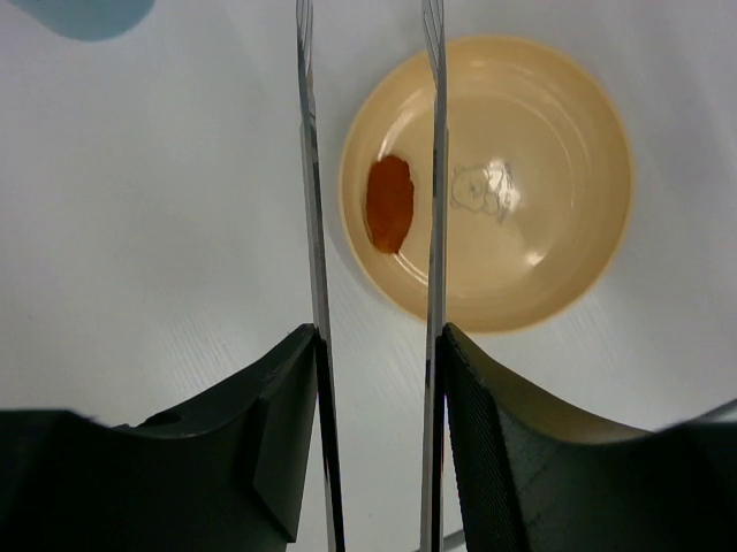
Figure out the length of the food at (389, 194). (Unit: m) Just the number.

0.067

Edge to edge, how wide is the food at (389, 194) in m? Just the number.

0.032

Quick check: how far is the food at (389, 194) from the yellow plate at (541, 160) in m? Just the number.

0.113

